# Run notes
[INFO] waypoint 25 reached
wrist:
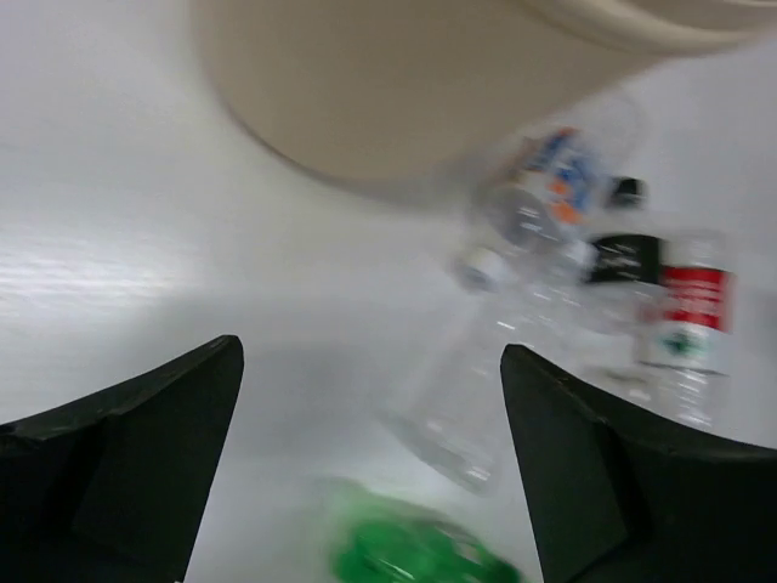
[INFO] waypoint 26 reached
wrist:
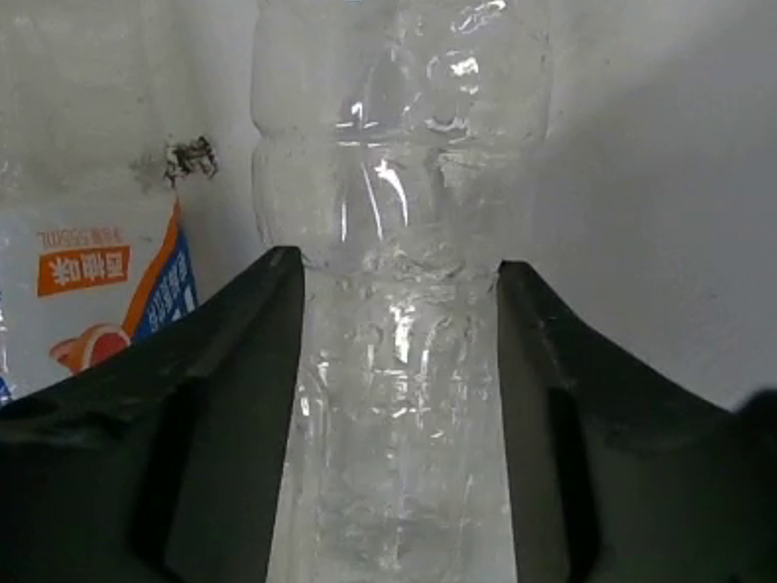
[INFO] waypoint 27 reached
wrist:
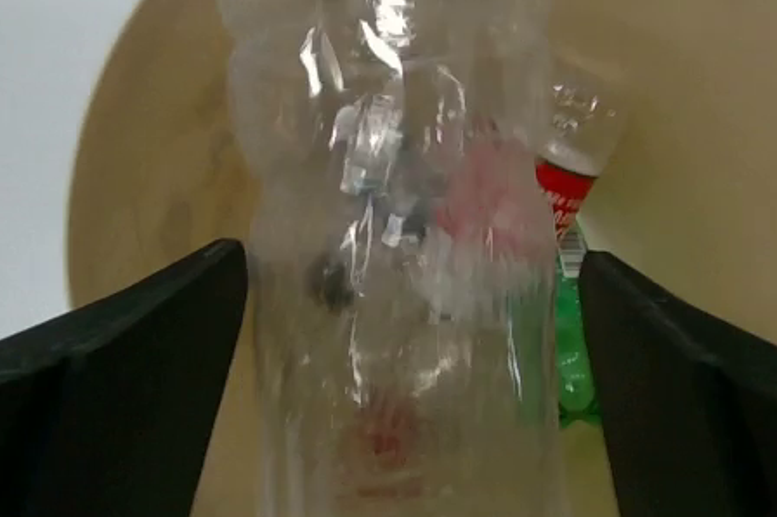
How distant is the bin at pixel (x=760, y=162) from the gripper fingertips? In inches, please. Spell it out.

six inches

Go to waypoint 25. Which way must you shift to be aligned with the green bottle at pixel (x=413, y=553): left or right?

right

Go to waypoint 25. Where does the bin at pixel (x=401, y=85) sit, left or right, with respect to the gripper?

right

